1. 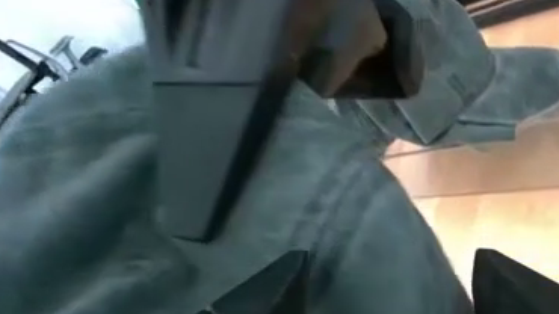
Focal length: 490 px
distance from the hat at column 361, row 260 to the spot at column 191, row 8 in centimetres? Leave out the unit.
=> 7.2
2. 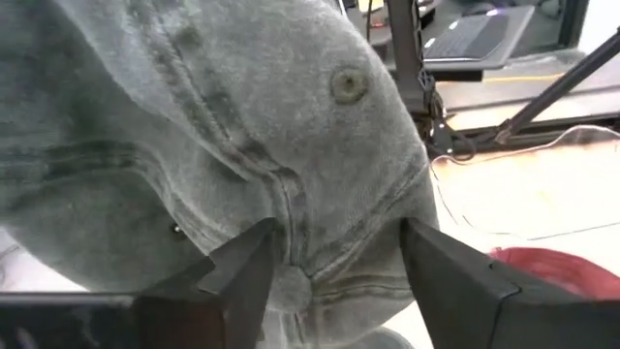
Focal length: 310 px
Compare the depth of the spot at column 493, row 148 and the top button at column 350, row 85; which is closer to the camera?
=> top button at column 350, row 85
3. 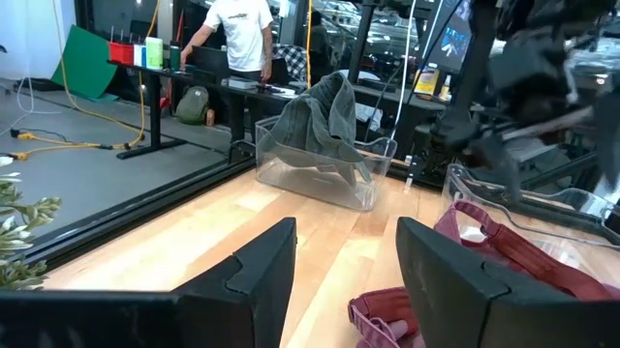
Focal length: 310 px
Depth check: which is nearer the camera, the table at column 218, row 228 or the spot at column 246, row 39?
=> table at column 218, row 228
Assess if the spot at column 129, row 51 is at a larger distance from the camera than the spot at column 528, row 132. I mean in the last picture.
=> yes
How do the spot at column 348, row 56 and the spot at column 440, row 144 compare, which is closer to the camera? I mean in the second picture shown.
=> spot at column 348, row 56
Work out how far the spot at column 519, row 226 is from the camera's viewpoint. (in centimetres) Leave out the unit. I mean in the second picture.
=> 48.1
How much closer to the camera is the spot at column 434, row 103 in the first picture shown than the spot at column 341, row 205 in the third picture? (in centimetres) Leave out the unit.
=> 22.3
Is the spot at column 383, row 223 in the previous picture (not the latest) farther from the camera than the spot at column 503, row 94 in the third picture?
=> no
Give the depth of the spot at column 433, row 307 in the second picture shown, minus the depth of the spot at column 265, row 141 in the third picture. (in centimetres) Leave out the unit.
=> -49.1
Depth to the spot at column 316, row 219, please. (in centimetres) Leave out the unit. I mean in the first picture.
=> 10.9
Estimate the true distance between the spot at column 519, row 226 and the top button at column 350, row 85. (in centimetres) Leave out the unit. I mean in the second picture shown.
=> 50.7
